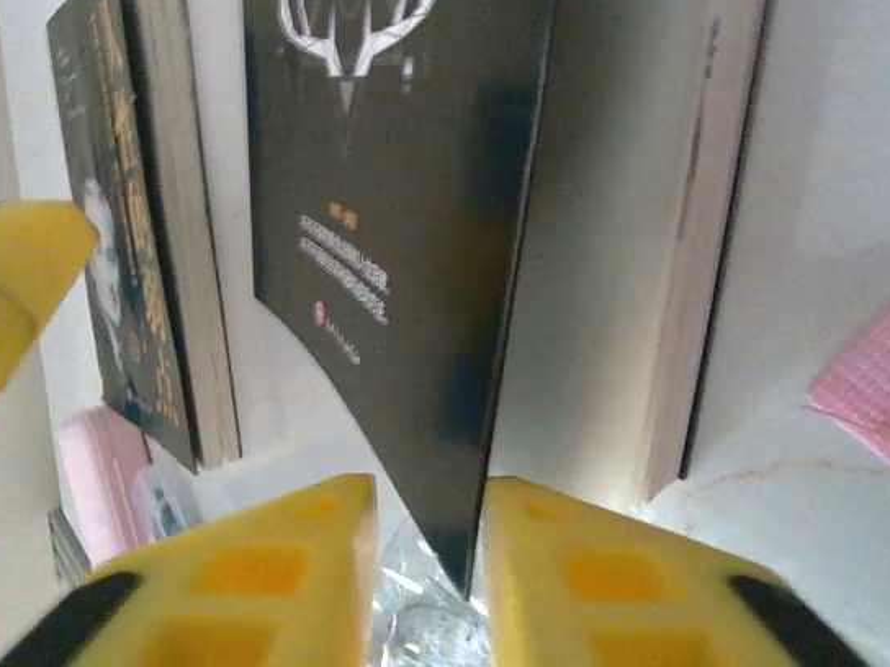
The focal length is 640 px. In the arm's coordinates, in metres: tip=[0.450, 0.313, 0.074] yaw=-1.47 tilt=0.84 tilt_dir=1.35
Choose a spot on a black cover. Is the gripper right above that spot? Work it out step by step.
Black cover: pixel (85, 28)
Where the gripper would land: (625, 400)
Error right in the picture ≈ -0.257 m
Error up in the picture ≈ 0.096 m
Picture right, in the arm's axes = (cos(yaw), sin(yaw)) = (cos(-1.47), sin(-1.47)) = (0.101, -0.995)
Picture up, in the arm's axes = (-sin(yaw), cos(yaw)) = (0.995, 0.101)
Move = error right × picture right + error up × picture up = -0.257 × (0.101, -0.995) + 0.096 × (0.995, 0.101) = (0.070, 0.265) m
New position = tip + move = (0.450, 0.313) + (0.070, 0.265) = (0.520, 0.578) m
Distance to move = √(0.070² + 0.265²) = 0.274 m
Lined up (within 0.02 m)? 0.274 ≥ 0.02, so no
